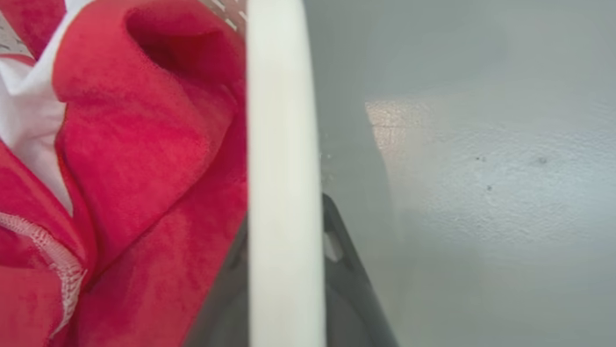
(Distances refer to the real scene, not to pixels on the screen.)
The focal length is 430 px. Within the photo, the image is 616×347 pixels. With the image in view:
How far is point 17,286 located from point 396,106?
16.6 centimetres

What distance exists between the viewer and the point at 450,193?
19.6cm

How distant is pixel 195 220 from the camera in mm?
167

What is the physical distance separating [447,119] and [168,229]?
5.02 inches

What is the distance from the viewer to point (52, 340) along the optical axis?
149mm

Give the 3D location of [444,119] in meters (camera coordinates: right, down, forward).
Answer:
(0.061, -0.024, 0.194)

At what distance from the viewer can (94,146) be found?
0.168 m

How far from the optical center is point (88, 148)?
16.7 centimetres

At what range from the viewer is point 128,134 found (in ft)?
0.547

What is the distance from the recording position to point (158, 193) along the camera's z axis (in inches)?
6.65

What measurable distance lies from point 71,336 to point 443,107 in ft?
0.579

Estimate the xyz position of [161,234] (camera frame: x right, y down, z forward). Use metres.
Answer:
(-0.057, 0.024, 0.168)

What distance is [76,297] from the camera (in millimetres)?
158

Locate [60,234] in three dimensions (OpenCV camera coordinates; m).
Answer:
(-0.091, 0.023, 0.157)

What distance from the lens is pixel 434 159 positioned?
0.196 m
